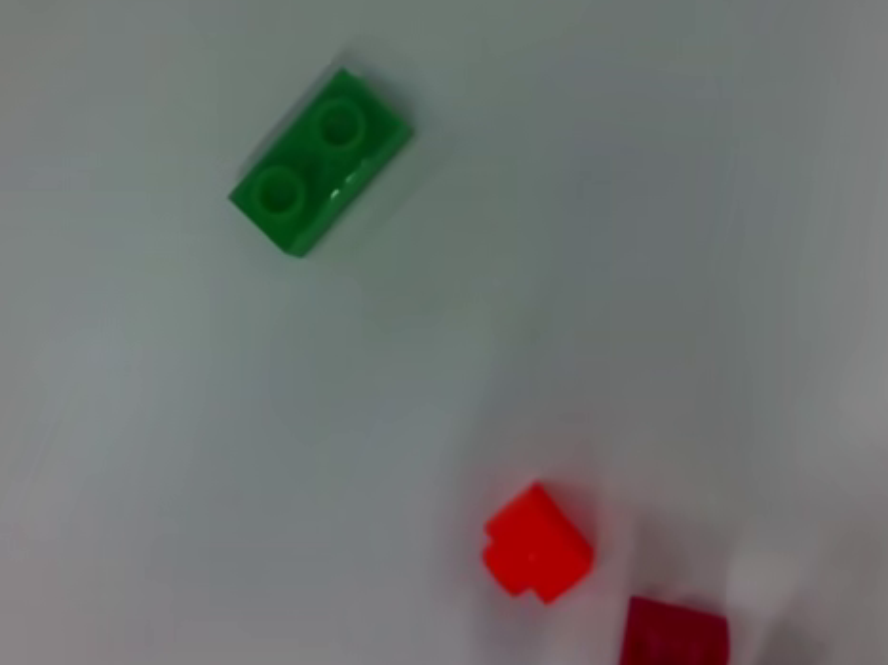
Query: Measure the straight-line distance from the small orange-red block seen at (539,542) to the dark red block seen at (674,656).
Result: roughly 0.028 metres
Query: check: width of the small orange-red block seen at (539,542) < 0.03 metres?
Result: yes
Query: the depth at the green block seen at (322,162)?
Result: roughly 0.213 metres
